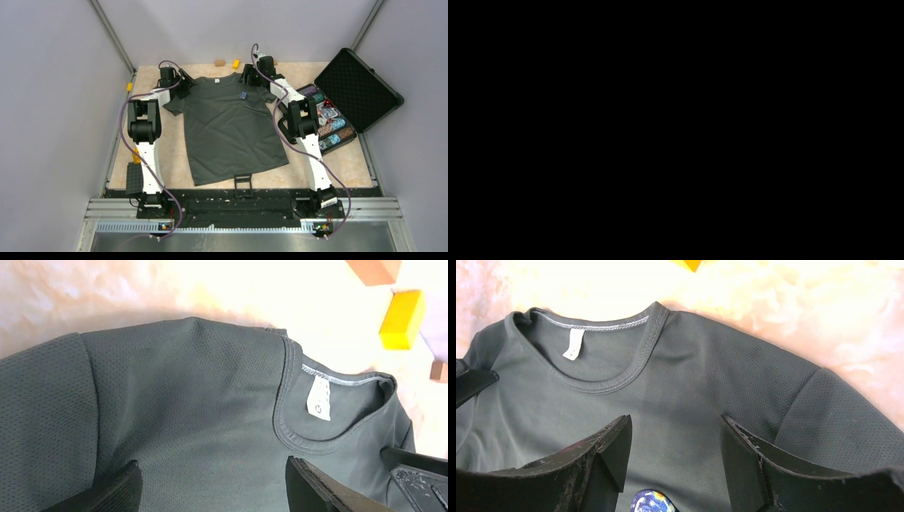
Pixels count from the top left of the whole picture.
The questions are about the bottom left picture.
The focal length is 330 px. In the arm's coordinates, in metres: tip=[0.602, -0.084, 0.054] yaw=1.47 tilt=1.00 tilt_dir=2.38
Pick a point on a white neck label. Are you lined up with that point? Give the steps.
White neck label: pixel (318, 400)
Going straight down, the gripper lands at: (182, 457)
Error right in the picture: about 0.127 m
Error up in the picture: about 0.024 m
Picture right, in the arm's axes = (cos(yaw), sin(yaw)) = (cos(1.47), sin(1.47)) = (0.101, 0.995)
Picture up, in the arm's axes = (-sin(yaw), cos(yaw)) = (-0.995, 0.101)
Move = error right * picture right + error up * picture up = 0.127 * (0.101, 0.995) + 0.024 * (-0.995, 0.101) = (-0.011, 0.129) m
Goal = tip + move = (0.602, -0.084) + (-0.011, 0.129) = (0.591, 0.045) m
Distance to move = sqrt((-0.011)^2 + 0.129^2) = 0.129 m
Lined up (within 0.02 m)? 0.129 >= 0.02, so no
